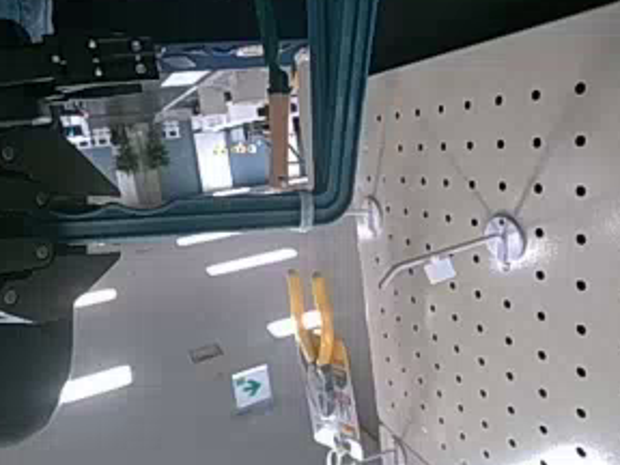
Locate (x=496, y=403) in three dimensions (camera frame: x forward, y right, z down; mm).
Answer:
(370, 148, 136)

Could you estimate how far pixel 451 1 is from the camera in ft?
1.169

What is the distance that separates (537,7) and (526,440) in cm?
30.5

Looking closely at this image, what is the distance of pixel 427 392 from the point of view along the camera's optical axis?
0.460m

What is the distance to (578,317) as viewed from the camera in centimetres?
28.7

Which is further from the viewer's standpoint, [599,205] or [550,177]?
[550,177]

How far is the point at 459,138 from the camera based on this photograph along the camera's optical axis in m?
0.350

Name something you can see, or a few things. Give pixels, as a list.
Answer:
- handle [345,87]

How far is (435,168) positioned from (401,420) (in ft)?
0.966

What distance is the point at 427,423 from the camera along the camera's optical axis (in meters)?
0.468

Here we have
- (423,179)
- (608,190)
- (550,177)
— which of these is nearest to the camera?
(608,190)

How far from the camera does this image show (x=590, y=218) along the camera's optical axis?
0.266m

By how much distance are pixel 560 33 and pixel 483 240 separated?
13.3 cm

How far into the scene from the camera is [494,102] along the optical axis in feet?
1.029

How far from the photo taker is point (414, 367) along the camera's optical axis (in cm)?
47.2

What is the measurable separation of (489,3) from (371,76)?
0.438 feet

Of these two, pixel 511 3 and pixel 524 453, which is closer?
pixel 511 3

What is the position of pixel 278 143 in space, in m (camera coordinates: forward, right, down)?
(0.439, -0.029, -0.084)
